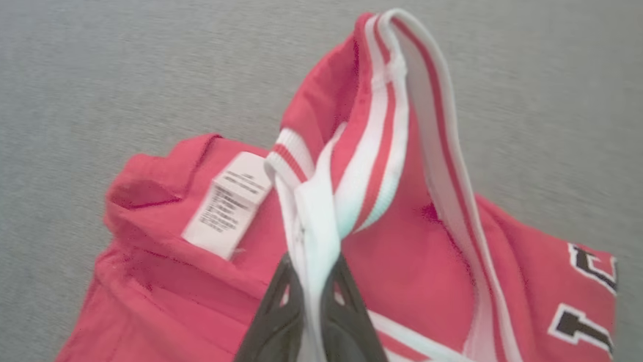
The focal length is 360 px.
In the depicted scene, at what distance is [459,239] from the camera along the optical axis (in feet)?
0.592

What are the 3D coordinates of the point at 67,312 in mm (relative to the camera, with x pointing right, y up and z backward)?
(-143, -73, -188)

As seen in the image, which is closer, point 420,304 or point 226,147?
point 420,304

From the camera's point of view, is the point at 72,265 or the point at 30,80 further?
the point at 30,80

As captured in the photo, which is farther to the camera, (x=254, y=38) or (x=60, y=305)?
(x=254, y=38)

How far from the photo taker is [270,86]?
9.70 inches

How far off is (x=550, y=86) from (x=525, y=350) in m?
0.168

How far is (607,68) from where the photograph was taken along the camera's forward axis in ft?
0.816

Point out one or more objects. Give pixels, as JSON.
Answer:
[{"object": "trim band", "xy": [383, 106]}]

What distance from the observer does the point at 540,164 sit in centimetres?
21.2

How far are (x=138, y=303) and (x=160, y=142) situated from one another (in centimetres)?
10.4

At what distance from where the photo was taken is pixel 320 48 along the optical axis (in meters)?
0.261

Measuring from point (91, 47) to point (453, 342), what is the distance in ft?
1.046

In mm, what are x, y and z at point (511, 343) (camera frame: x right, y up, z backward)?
(85, -72, -155)

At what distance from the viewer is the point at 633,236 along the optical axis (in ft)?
0.626

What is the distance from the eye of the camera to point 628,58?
10.00 inches

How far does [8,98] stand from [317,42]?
0.232m

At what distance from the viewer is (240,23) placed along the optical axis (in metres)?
0.281
